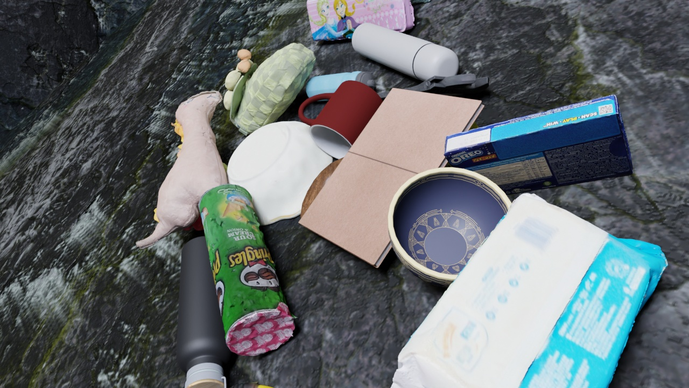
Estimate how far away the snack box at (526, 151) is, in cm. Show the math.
Edges: (449, 164), (623, 123)
Real size: about 16.6 cm
Size in the image = sqrt((623 - 449)^2 + (164 - 123)^2) = 179 px
Focal length: about 490 px
Depth = focal length * real size / size in the image = 490 * 16.6 / 179 = 45.4 cm
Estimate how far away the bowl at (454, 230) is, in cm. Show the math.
Edges: (477, 173), (404, 265)
Real size: about 11.0 cm
Size in the image = sqrt((477 - 404)^2 + (265 - 173)^2) = 117 px
Depth = focal length * real size / size in the image = 490 * 11.0 / 117 = 46.1 cm
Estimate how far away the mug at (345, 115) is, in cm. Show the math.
Edges: (363, 83), (319, 147)
Real size: about 10.6 cm
Size in the image = sqrt((363 - 319)^2 + (147 - 83)^2) = 78 px
Depth = focal length * real size / size in the image = 490 * 10.6 / 78 = 66.6 cm
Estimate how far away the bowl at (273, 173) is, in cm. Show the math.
Edges: (230, 183), (307, 124)
Real size: about 14.2 cm
Size in the image = sqrt((307 - 230)^2 + (183 - 124)^2) = 97 px
Depth = focal length * real size / size in the image = 490 * 14.2 / 97 = 71.7 cm
